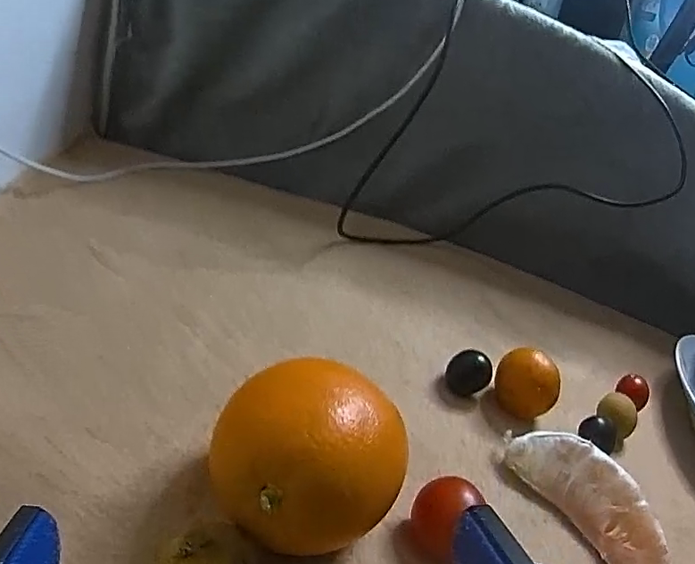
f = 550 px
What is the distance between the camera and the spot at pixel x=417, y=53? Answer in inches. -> The spot at pixel x=417, y=53 sits about 13.9 inches away.
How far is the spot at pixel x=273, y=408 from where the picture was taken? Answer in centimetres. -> That's 15.5 centimetres.
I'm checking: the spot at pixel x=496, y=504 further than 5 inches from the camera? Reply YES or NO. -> YES
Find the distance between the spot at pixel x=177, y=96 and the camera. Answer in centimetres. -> Somewhere near 37.4 centimetres.
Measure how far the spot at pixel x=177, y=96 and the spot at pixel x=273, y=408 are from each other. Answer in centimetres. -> Around 29.7 centimetres.
